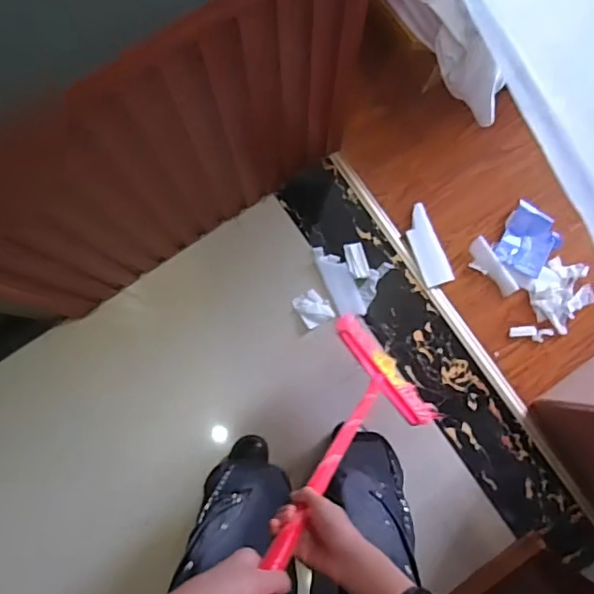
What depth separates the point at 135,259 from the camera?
136.2 cm

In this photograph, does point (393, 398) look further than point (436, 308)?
No

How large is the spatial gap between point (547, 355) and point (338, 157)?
2.624ft

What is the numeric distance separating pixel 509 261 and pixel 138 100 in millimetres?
1123

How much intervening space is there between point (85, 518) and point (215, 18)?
1507mm

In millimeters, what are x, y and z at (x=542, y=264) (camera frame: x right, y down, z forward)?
(693, -91, 1508)

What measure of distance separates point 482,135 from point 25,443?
1601mm

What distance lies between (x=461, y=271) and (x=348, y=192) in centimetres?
39.0

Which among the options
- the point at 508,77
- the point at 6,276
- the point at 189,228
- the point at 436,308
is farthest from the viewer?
the point at 436,308

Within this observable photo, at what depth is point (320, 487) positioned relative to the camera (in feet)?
2.271

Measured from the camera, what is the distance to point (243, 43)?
0.806m

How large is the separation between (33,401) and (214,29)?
1254mm

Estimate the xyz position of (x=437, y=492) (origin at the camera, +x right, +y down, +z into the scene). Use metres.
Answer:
(0.351, 0.490, 1.342)

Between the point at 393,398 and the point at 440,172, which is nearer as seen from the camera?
the point at 393,398

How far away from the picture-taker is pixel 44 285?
50.50 inches

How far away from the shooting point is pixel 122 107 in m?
0.759

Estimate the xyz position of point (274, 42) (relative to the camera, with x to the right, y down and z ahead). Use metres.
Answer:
(-0.037, -0.412, 0.866)

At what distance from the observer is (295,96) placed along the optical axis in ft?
3.520

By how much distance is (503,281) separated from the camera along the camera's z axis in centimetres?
150.8

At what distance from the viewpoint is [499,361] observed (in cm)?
149.0

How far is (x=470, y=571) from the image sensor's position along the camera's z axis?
1.320m

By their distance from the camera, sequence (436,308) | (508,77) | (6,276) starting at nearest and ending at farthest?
(508,77), (6,276), (436,308)
